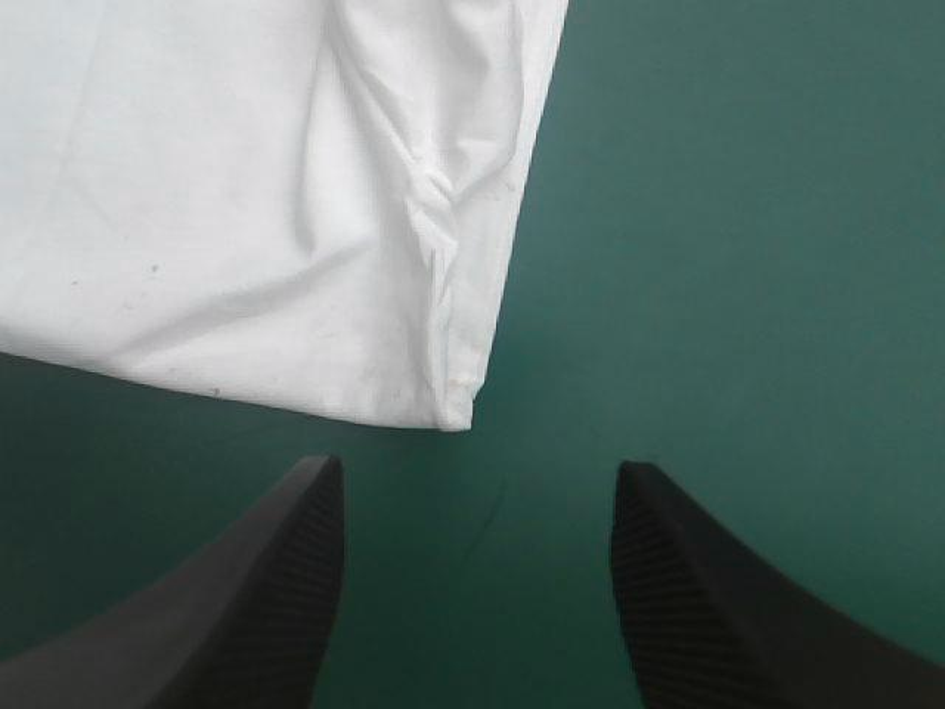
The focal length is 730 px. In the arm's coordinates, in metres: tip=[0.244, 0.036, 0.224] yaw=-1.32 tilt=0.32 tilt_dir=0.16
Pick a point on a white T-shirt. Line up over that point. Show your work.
White T-shirt: pixel (260, 195)
Where the gripper would land: (461, 392)
Offset right in the picture: about -0.071 m
Offset up in the picture: about 0.069 m
Picture right, in the arm's axes = (cos(yaw), sin(yaw)) = (cos(-1.32), sin(-1.32)) = (0.248, -0.969)
Picture up, in the arm's axes = (-sin(yaw), cos(yaw)) = (0.969, 0.248)
Move = offset right * picture right + offset up * picture up = -0.071 * (0.248, -0.969) + 0.069 * (0.969, 0.248) = (0.049, 0.086) m
New position = tip + move = (0.244, 0.036) + (0.049, 0.086) = (0.293, 0.122) m
Distance to move = sqrt(0.049^2 + 0.086^2) = 0.099 m
Lined up already (within 0.02 m)? 0.099 >= 0.02, so no
